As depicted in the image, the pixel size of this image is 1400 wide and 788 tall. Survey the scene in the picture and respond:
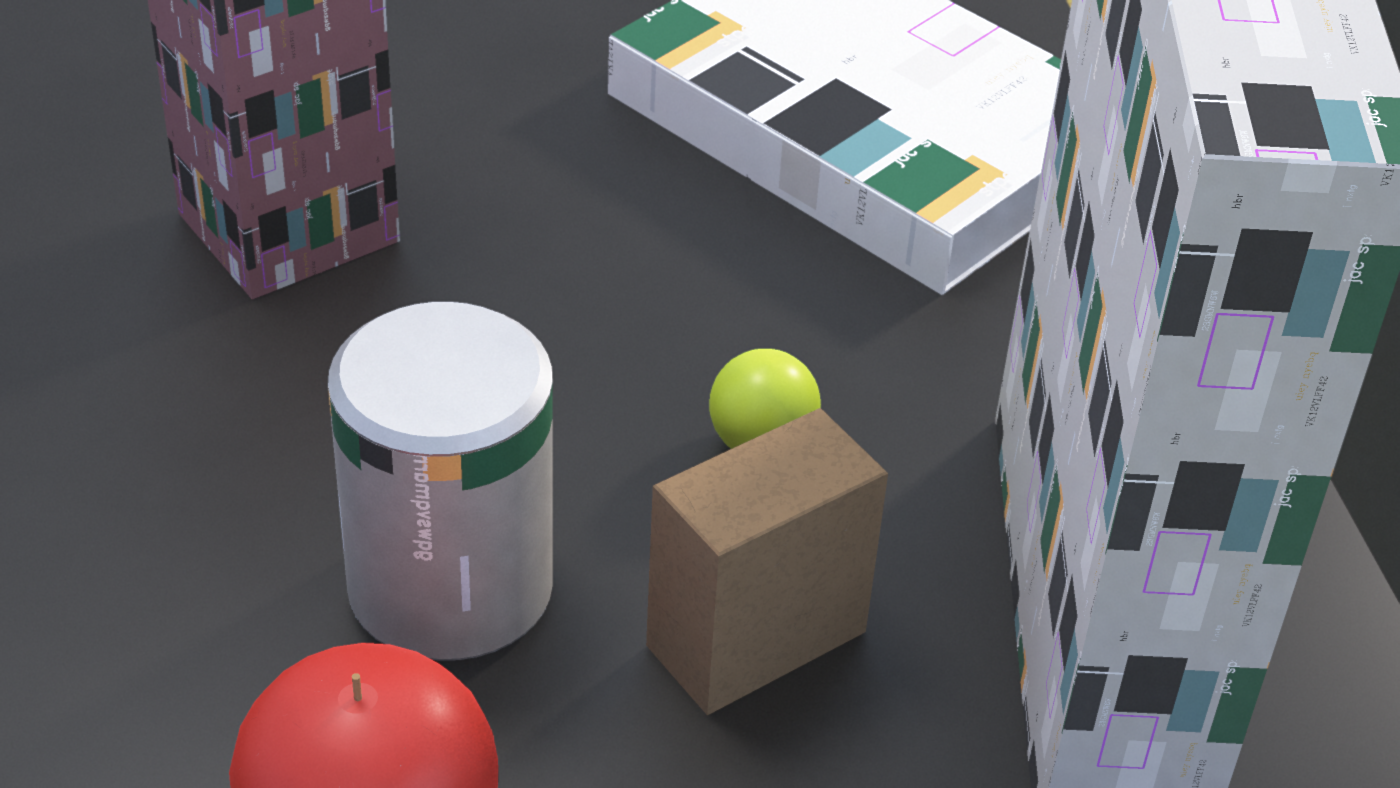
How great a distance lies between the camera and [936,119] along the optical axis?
0.995 meters

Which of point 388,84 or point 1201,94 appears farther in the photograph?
point 388,84

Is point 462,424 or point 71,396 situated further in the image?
point 71,396

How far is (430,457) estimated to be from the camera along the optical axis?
0.728 meters

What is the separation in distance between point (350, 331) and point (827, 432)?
243 mm

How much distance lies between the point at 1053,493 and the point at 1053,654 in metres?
0.054

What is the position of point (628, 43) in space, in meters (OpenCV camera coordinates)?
(-0.032, -0.159, 1.028)

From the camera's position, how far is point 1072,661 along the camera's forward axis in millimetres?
705

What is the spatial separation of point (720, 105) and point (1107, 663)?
1.279 ft

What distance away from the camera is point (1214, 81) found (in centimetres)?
58.4

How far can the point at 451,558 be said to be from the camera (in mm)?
761

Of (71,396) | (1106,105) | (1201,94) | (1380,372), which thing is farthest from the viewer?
(1380,372)

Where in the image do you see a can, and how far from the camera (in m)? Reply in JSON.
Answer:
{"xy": [444, 477], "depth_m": 0.734}

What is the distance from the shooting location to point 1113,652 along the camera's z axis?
689 millimetres

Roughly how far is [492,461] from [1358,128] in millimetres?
299

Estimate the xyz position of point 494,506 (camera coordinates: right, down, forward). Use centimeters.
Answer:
(-6.8, 3.7, 75.1)

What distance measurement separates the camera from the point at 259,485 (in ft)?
2.823

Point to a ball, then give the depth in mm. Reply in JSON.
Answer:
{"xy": [760, 395], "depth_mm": 853}

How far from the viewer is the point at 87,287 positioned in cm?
93.9
